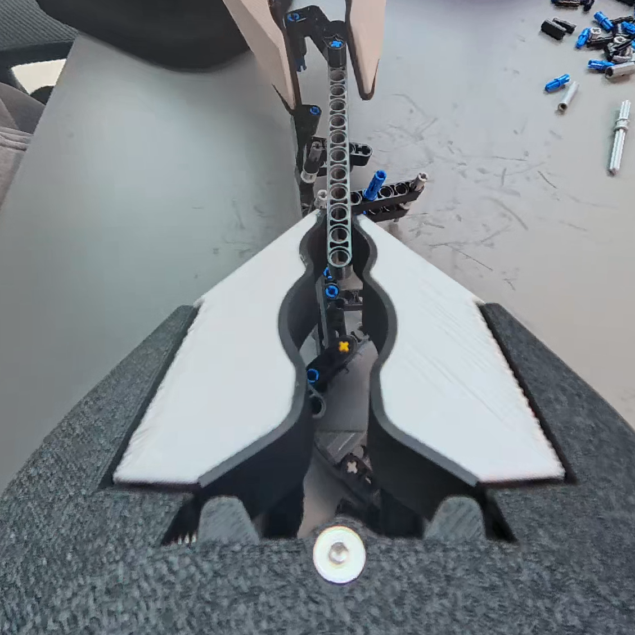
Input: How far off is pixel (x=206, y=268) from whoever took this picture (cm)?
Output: 23.1 centimeters
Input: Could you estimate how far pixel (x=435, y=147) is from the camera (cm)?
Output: 25.1 centimeters
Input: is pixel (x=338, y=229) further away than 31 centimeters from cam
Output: nope
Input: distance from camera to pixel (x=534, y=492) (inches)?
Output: 2.5 inches
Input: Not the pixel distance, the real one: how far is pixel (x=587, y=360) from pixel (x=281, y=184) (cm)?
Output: 17.7 centimeters
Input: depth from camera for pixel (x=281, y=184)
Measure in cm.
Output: 24.8 centimeters
